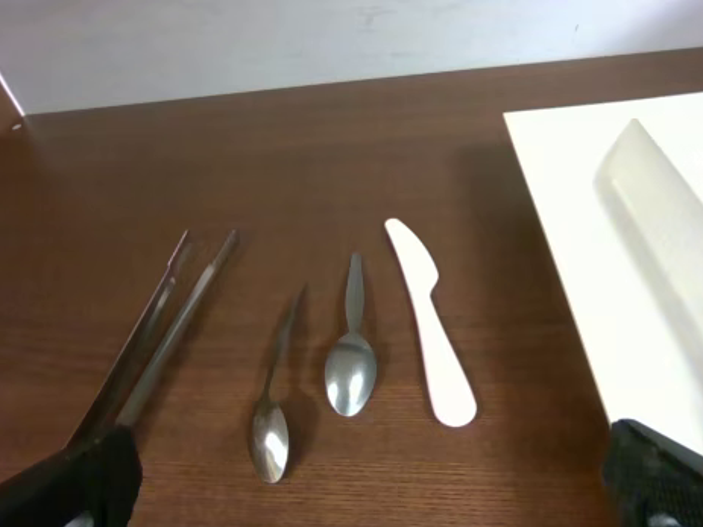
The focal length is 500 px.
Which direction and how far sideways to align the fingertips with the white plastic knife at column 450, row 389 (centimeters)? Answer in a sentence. To line the gripper up with the white plastic knife, it needs to move 4.1 centimetres to the right.
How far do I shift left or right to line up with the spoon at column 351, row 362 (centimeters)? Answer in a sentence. Lining my fingers up with the spoon at column 351, row 362 takes a sideways move of 1.3 centimetres to the left.
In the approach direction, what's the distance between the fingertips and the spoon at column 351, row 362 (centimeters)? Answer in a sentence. The forward distance from the fingertips along the gripper's axis to the spoon at column 351, row 362 is 15.2 centimetres.
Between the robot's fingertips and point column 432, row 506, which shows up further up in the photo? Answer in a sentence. The robot's fingertips are further up in the photo.
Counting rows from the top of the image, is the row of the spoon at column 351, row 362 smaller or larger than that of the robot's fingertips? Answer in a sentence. The row number is smaller for the spoon at column 351, row 362.
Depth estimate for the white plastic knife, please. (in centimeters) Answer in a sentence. The range from the camera to the white plastic knife is 26.4 centimetres.
